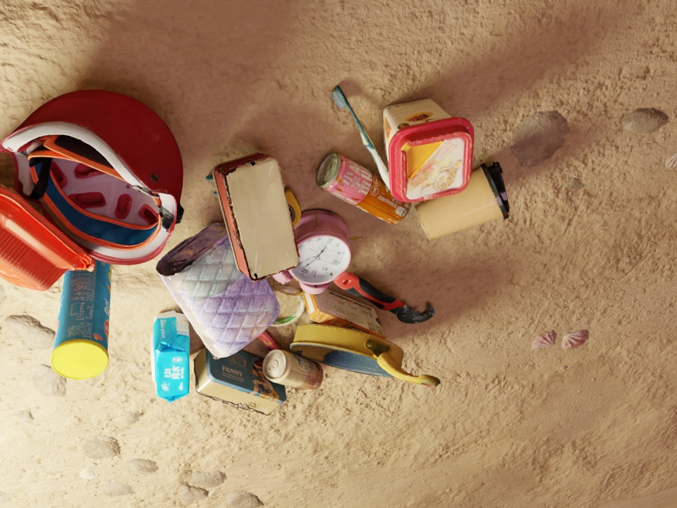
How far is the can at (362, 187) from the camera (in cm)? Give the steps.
Opposite edges: (319, 165), (407, 212)
Physical size ≈ 15.0 cm
Size in pixels = √((407 − 319)² + (212 − 165)²) = 100 px
Focal length ≈ 650 px
Depth = focal length × physical size / size in pixels = 650 × 15.0 / 100 = 97.5 cm
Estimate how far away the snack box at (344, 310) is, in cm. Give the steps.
Opposite edges: (304, 301), (379, 318)
Physical size ≈ 13.1 cm
Size in pixels = √((379 − 304)² + (318 − 301)²) = 77 px
Depth = focal length × physical size / size in pixels = 650 × 13.1 / 77 = 110.6 cm
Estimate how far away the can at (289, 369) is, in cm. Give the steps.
Opposite edges: (263, 361), (323, 380)
Physical size ≈ 11.4 cm
Size in pixels = √((323 − 263)² + (380 − 361)²) = 63 px
Depth = focal length × physical size / size in pixels = 650 × 11.4 / 63 = 117.6 cm
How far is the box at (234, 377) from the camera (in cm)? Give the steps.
Opposite edges: (194, 365), (286, 392)
Physical size ≈ 17.1 cm
Size in pixels = √((286 − 194)² + (392 − 365)²) = 96 px
Depth = focal length × physical size / size in pixels = 650 × 17.1 / 96 = 115.8 cm
